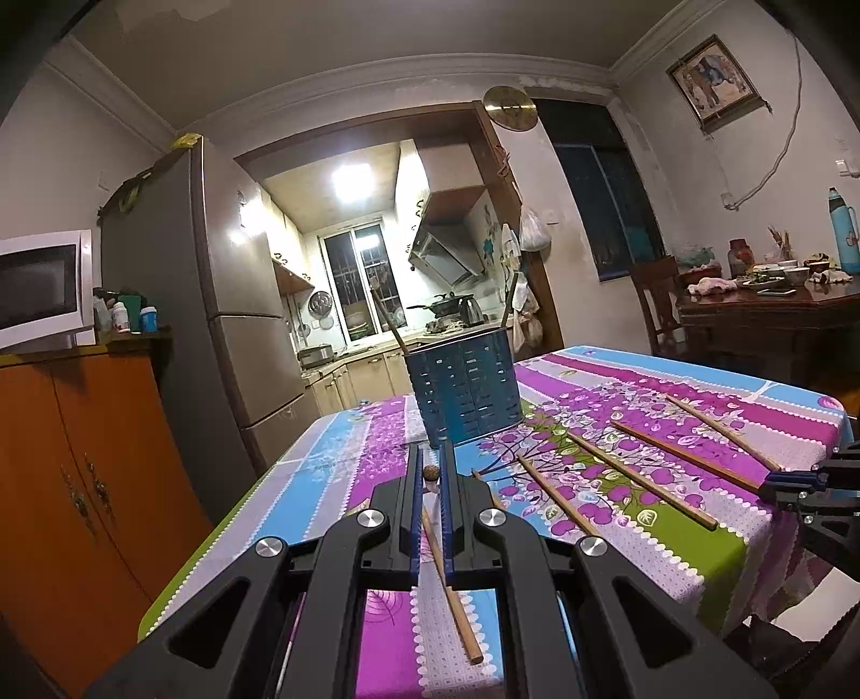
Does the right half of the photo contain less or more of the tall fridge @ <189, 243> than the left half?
Less
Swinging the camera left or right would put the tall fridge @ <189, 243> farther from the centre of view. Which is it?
Right
